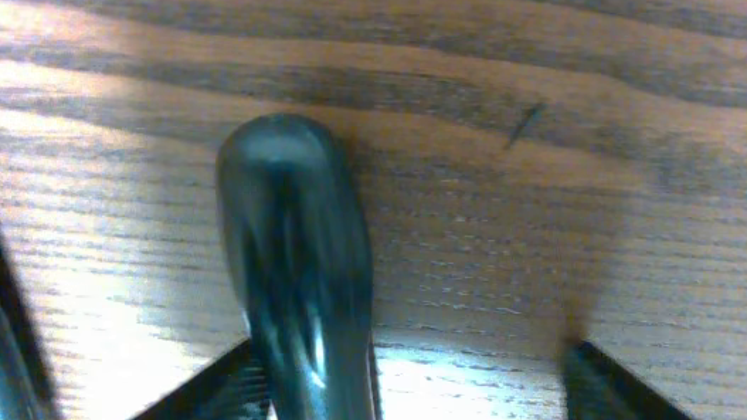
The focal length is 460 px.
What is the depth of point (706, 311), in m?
0.09
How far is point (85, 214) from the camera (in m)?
0.09
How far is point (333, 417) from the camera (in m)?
0.08
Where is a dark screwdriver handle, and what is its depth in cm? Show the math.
Location: (288, 206)
Opposite edges: (238, 299), (371, 276)
Apparent size = sqrt((371 - 238)**2 + (299 - 276)**2) = 135 px
Actual size ~ 2.2 cm
Depth = focal length * actual size / apparent size = 460 * 2.2 / 135 = 7.5 cm
